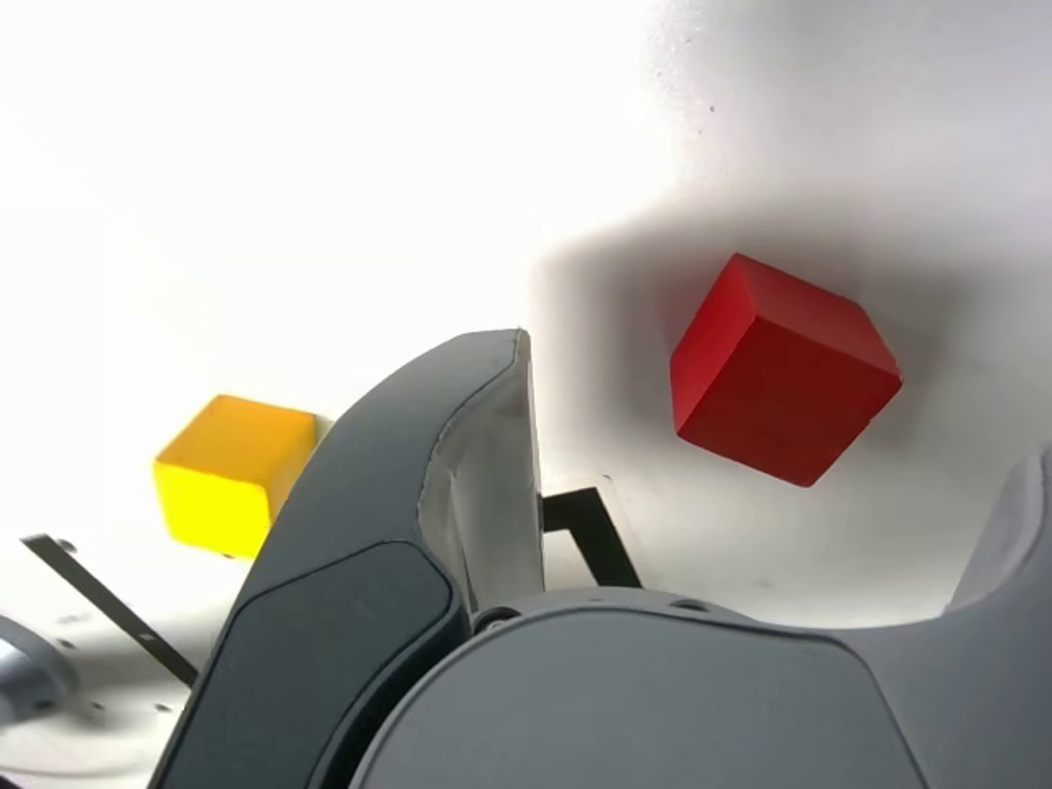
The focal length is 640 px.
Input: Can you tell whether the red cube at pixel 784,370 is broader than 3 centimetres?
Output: yes
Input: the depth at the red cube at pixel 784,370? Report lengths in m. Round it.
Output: It's roughly 0.15 metres from the lens.
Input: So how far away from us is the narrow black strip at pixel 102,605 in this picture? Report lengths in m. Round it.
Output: About 0.34 metres from the camera.
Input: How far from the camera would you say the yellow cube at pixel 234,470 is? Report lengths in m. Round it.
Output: Looks like 0.21 metres.
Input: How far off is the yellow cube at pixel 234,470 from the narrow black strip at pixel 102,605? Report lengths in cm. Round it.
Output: That's roughly 20 centimetres.
